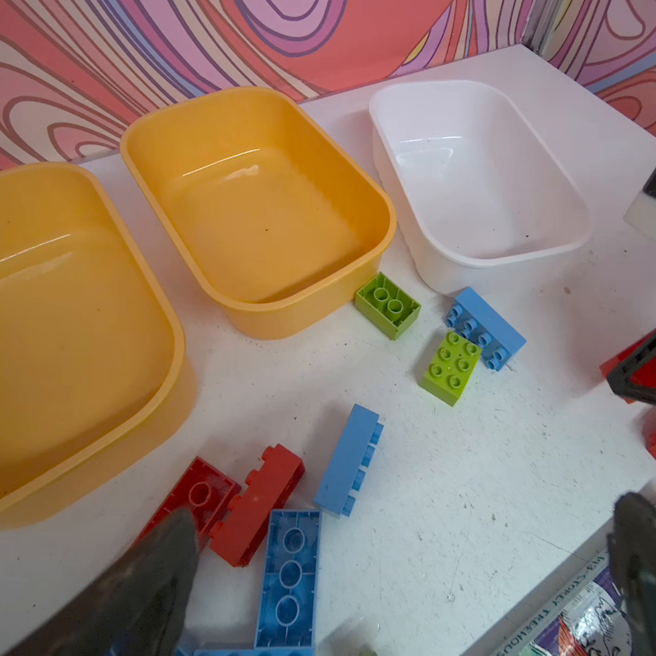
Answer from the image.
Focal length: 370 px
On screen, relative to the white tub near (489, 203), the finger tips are lower.
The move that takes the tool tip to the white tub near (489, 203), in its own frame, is 5 inches to the right, 1 inch up and 14 inches forward.
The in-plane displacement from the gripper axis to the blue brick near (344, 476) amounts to 1 inch to the left and 4 inches down.
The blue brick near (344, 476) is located 6 inches from the end effector's fingertips.
